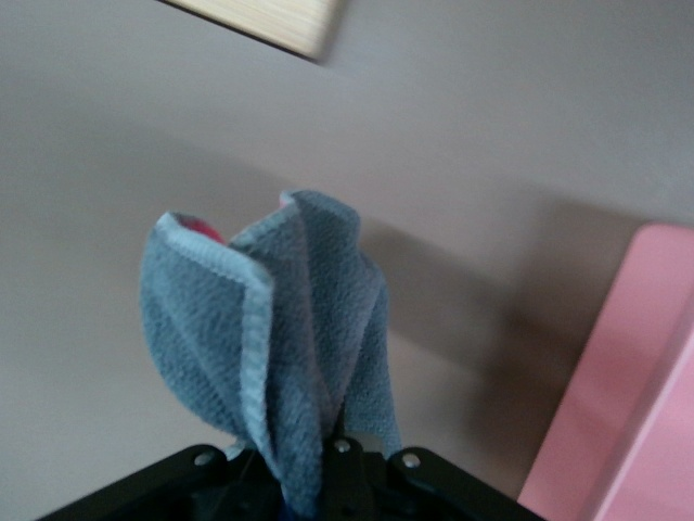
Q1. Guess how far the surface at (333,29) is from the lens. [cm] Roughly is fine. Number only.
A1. 27

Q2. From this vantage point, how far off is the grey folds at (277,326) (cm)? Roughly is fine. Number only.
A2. 13

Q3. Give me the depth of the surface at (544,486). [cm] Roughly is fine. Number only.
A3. 28

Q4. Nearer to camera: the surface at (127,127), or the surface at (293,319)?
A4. surface at (293,319)

